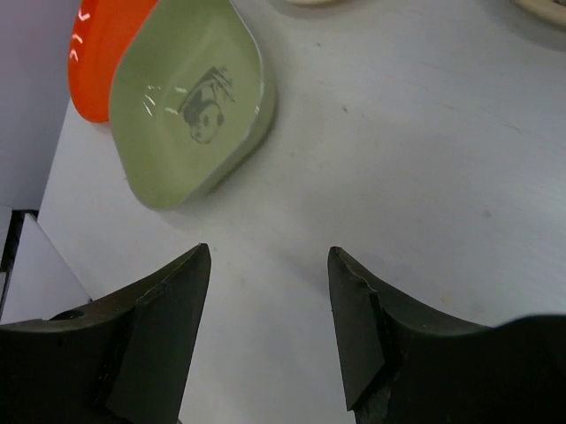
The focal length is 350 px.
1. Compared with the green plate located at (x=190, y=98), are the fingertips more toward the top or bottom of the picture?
The fingertips are nearer the bottom of the picture than the green plate located at (x=190, y=98).
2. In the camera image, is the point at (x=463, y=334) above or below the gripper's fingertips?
In the camera image, the point at (x=463, y=334) is below the gripper's fingertips.
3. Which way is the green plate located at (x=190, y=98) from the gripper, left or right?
My answer: left.
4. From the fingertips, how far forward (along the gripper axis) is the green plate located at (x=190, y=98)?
16.8 centimetres forward.
